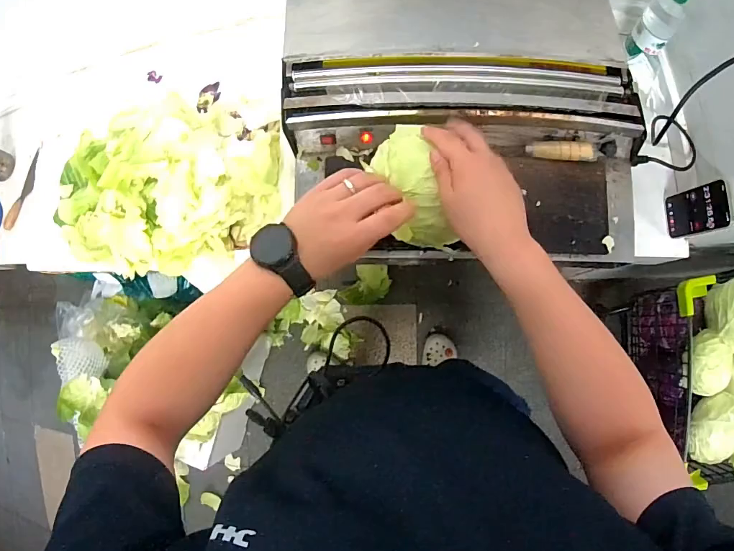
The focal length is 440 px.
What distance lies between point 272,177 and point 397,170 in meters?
0.277

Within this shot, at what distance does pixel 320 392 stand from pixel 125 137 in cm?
57.2

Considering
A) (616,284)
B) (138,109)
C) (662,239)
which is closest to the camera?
(662,239)

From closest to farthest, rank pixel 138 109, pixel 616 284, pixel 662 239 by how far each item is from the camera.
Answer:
pixel 662 239 → pixel 138 109 → pixel 616 284

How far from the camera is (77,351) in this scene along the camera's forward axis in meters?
1.057

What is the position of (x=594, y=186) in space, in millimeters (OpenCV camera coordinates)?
(317, -120, 541)

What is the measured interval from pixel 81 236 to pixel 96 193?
0.265ft

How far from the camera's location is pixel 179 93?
0.721 meters

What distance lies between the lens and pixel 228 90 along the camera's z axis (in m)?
0.715

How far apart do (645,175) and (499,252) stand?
488 millimetres

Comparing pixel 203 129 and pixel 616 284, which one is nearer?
pixel 203 129

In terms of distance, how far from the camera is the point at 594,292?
56.27 inches

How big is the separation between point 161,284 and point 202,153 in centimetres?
64.7

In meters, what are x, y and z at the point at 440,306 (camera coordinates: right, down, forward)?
(0.244, 0.103, 1.448)

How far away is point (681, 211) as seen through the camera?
608 mm

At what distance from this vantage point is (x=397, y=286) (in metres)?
1.473

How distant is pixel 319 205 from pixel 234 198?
12.82 inches

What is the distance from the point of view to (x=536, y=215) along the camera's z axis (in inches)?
21.37

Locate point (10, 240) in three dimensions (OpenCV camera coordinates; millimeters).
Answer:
(-844, -86, 794)

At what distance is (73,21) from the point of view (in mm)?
807

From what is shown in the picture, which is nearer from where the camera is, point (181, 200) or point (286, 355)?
point (181, 200)

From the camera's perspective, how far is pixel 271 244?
41.8cm

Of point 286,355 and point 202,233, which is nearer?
point 202,233
